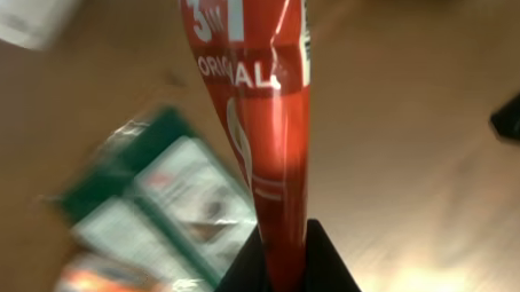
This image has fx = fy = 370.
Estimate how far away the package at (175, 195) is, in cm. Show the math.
Physical size ≈ 12.3 cm
Edges: (120, 261), (212, 154)
Apparent size = √((212 − 120)² + (261 − 154)²) = 141 px
Depth = focal length × physical size / apparent size = 370 × 12.3 / 141 = 32.3 cm
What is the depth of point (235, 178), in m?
0.347
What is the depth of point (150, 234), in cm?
32.7
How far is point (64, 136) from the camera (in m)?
0.340
